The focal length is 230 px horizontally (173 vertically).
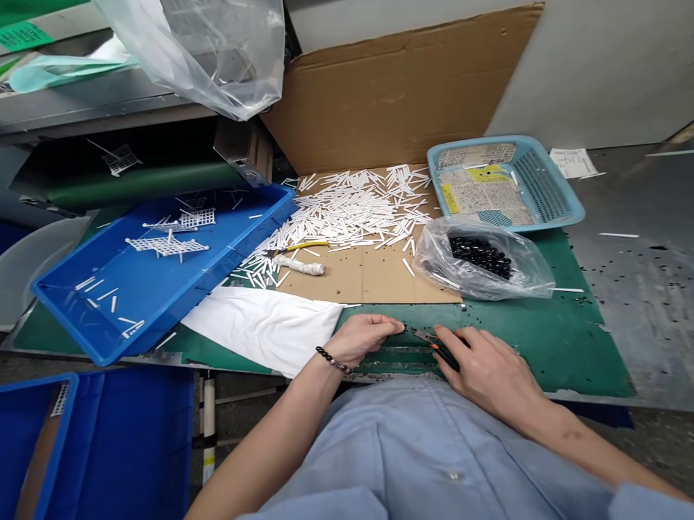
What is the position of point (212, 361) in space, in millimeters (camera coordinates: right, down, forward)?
(-259, 259, 443)

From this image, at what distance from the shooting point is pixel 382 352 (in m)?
0.387

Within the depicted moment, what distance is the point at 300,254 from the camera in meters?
0.499

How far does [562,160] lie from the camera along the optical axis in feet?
1.627

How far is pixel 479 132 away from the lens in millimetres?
460

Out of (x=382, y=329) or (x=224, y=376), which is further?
(x=224, y=376)

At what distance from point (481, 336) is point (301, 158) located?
59.3 centimetres

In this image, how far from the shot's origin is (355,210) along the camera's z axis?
52.7cm

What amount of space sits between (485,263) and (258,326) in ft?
1.444

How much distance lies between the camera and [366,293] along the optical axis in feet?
1.438

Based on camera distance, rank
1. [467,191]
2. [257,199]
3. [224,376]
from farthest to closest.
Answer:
[224,376], [257,199], [467,191]

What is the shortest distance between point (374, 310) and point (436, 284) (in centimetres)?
13.0

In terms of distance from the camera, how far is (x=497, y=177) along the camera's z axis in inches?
19.77

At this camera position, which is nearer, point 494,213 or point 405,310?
point 405,310

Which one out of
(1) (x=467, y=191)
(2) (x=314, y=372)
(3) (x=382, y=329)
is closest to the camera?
(2) (x=314, y=372)

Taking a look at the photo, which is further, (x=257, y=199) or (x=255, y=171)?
(x=257, y=199)

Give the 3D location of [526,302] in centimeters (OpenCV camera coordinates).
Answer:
(30.5, 9.7, 38.4)

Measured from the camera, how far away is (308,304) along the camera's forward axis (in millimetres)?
439

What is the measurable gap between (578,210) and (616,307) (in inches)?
8.60

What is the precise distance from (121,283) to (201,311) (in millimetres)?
276

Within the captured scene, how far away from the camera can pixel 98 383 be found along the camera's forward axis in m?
0.486

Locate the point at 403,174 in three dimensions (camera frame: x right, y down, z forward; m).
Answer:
(0.135, -0.270, 0.551)

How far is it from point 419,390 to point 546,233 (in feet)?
1.418
